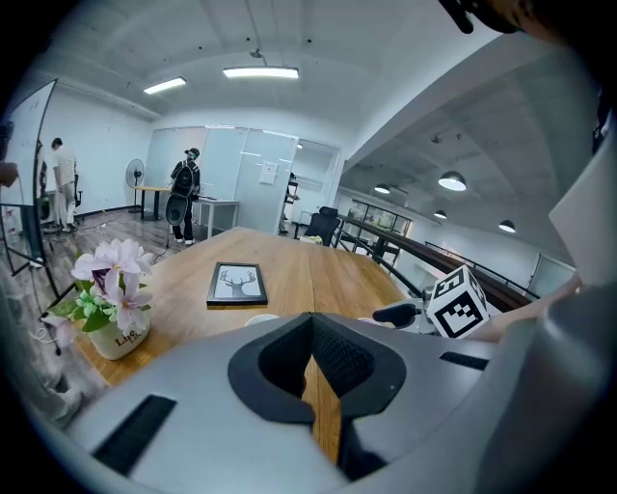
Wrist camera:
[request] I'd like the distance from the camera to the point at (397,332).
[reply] Its depth is about 0.070 m.
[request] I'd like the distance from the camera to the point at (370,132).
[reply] Its depth is about 1.763 m.
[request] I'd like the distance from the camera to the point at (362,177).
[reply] Its depth is about 5.338 m.
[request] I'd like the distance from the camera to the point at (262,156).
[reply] Its depth is about 2.912 m.
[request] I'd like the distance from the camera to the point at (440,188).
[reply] Its depth is about 4.087 m.
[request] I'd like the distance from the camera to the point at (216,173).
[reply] Its depth is about 2.922 m.
